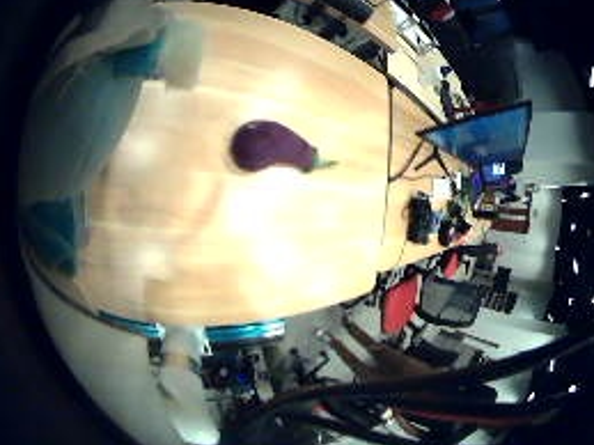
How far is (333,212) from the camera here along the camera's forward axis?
1.383ft

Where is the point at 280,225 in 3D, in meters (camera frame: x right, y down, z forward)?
(-0.035, 0.008, 0.378)

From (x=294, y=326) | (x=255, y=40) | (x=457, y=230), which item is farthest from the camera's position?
(x=294, y=326)

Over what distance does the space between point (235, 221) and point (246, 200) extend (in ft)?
0.152

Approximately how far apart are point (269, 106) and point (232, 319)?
48.4cm

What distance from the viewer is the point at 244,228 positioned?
0.351 m

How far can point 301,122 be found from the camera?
0.345 m

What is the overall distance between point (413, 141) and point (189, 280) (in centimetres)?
89.4

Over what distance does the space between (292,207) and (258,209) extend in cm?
7.5

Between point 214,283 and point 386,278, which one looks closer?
point 214,283

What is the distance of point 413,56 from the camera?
0.486 metres

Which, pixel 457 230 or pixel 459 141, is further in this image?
pixel 457 230

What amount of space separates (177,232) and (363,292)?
53.3 cm

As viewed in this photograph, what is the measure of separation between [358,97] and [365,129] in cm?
10.1

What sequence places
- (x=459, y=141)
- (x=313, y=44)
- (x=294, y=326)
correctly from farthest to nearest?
1. (x=294, y=326)
2. (x=459, y=141)
3. (x=313, y=44)

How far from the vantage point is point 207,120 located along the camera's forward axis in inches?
10.94

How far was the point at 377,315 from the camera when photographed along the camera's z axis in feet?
5.820

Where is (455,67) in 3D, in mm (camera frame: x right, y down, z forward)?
(1588, -1521, 769)

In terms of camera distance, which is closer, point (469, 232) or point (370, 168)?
point (370, 168)

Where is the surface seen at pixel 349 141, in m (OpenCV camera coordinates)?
(0.136, -0.212, 0.401)

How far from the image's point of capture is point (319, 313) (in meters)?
1.417

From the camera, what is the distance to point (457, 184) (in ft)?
2.448

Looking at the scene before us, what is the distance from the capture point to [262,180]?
0.344 metres
